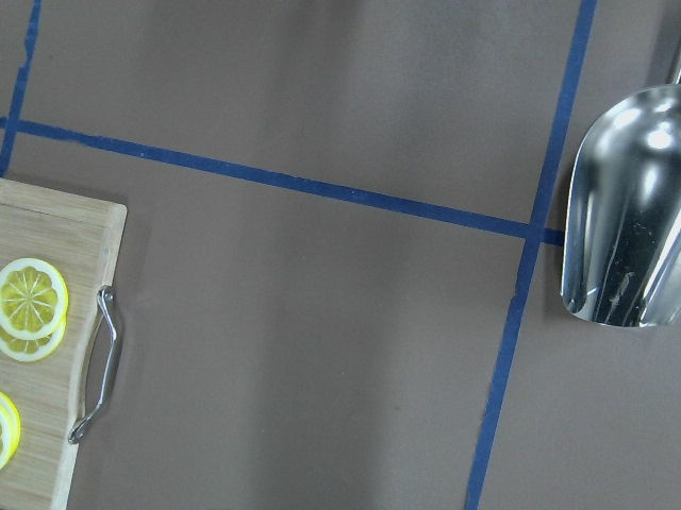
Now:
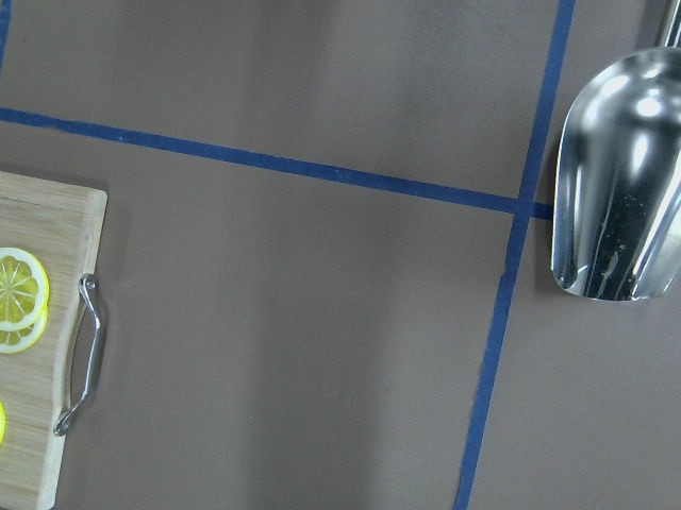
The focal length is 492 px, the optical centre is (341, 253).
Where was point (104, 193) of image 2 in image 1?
[124, 208]
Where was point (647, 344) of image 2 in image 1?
[653, 370]
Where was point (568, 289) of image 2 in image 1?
[577, 314]
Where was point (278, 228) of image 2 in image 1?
[293, 246]
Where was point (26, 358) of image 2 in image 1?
[43, 367]
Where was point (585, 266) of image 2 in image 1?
[594, 291]
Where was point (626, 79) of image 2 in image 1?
[637, 112]
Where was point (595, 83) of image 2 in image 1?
[608, 115]
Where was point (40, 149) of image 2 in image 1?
[63, 162]
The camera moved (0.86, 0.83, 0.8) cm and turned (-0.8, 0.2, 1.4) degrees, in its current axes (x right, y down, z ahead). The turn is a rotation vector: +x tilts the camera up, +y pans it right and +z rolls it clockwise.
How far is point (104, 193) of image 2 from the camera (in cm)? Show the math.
Same point in image 1: (124, 208)
Lens distortion: small
Without the rotation = (124, 208) rotated by (0.8, -0.2, -1.4) degrees = (121, 206)
Parallax in x = 121 - 104 = 17 px
Pixels from centre = 121 - 341 = -220 px
Depth = (focal length * move right - pixels from centre * move ahead) / parallax = (492 * 0.86 - (-220) * 0.8) / 17 = (423.12 - (-176)) / 17 = 599.12 / 17 = 35.2 cm
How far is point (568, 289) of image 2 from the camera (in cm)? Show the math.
Same point in image 1: (577, 314)
Lens distortion: small
Without the rotation = (577, 314) rotated by (0.8, -0.2, -1.4) degrees = (576, 301)
Parallax in y = 301 - 289 = 12 px
Pixels from centre = 301 - 253 = 48 px
Depth = (focal length * move down - pixels from centre * move ahead) / parallax = (492 * 0.83 - 48 * 0.8) / 12 = (408.36 - 38.4) / 12 = 369.96 / 12 = 30.8 cm
